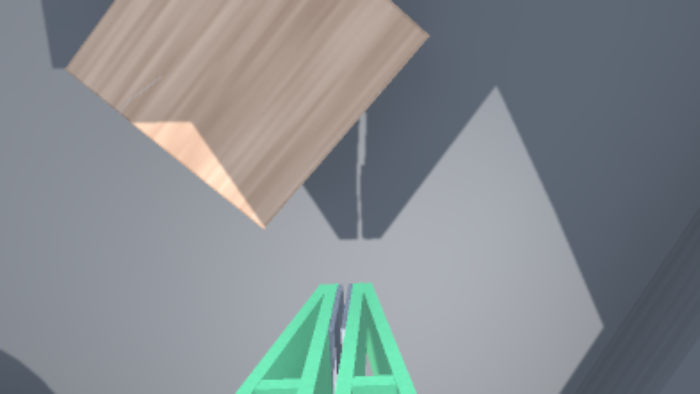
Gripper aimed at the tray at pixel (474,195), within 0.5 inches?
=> No
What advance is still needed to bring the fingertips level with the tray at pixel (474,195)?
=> 1.1 inches
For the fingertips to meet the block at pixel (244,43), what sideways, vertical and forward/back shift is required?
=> Left 0.7 inches; up 1.9 inches; forward 0.3 inches
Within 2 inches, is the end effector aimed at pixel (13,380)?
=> No
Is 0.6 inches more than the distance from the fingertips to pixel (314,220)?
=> No
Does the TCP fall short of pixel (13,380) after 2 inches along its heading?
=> No
